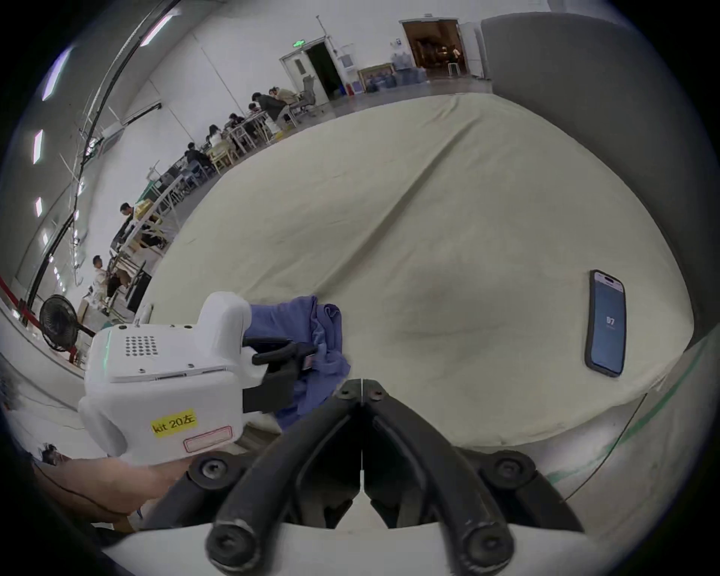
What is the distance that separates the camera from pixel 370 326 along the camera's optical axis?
0.288m

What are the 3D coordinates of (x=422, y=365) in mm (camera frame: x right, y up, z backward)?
(75, -92, -238)

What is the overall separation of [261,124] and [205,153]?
1.798 m

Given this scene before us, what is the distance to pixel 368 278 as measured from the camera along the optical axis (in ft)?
1.084

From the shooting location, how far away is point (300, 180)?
62.6cm

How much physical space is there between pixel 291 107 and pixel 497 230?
17.789 ft

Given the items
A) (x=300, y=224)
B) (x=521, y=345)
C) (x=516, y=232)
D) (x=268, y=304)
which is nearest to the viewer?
(x=521, y=345)

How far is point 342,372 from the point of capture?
10.23 inches

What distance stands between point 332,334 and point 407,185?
34.9 centimetres

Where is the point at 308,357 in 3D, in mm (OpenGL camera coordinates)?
(-63, -84, -245)

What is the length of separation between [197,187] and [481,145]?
7.314 m

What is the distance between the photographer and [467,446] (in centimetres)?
17.1

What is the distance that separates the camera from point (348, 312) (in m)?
0.310

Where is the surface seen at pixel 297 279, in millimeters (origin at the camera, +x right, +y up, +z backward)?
(-115, 16, -382)

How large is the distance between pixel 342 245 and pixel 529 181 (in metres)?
0.427

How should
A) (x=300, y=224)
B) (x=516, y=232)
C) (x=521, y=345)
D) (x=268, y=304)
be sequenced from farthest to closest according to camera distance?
(x=300, y=224) > (x=268, y=304) > (x=516, y=232) > (x=521, y=345)

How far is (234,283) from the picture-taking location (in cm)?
45.4

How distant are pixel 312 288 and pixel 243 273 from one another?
0.734 feet

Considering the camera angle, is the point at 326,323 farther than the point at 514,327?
Yes

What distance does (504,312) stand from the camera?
232mm

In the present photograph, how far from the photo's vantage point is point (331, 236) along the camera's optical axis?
41.2 cm

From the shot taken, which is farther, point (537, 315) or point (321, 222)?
point (321, 222)

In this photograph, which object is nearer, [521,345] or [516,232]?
[521,345]
